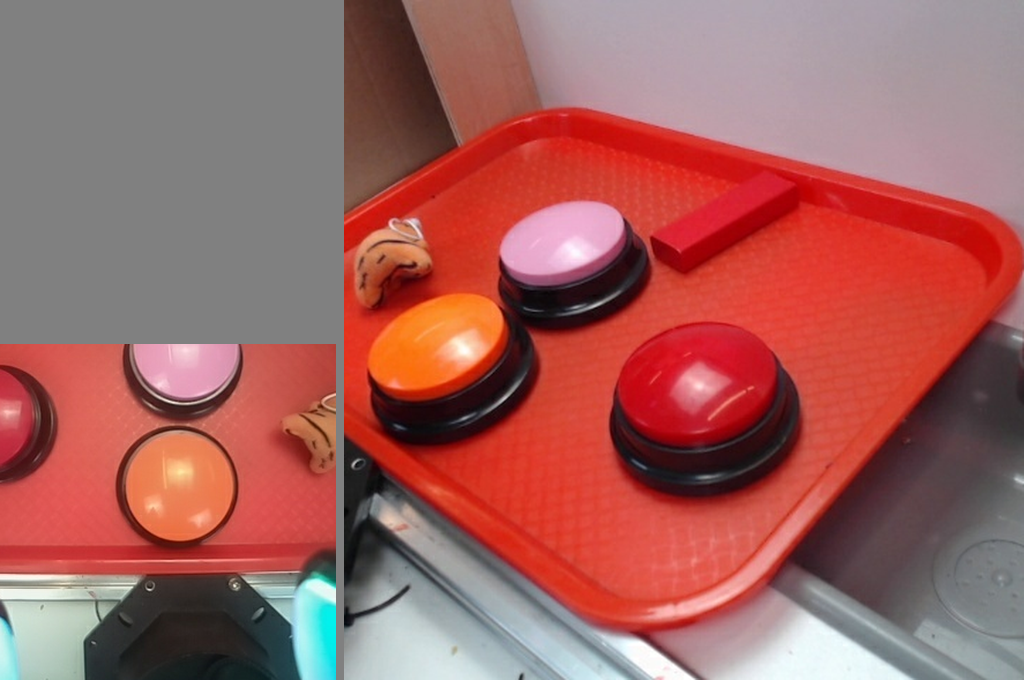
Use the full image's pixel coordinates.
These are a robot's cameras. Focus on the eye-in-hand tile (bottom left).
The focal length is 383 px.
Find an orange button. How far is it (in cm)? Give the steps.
Location: (177, 485)
Opposite edges: (117, 487), (237, 487)
Span in pixels = 237 - 117 = 120 px
Physical span ≈ 8.0 cm
Distance = focal length × physical span / span in pixels = 383 × 8.0 / 120 = 25.5 cm
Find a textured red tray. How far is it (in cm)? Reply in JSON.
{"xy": [18, 528], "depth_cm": 28.0}
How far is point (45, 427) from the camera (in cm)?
26.7
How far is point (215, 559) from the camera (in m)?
0.270
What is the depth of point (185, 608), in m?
0.267
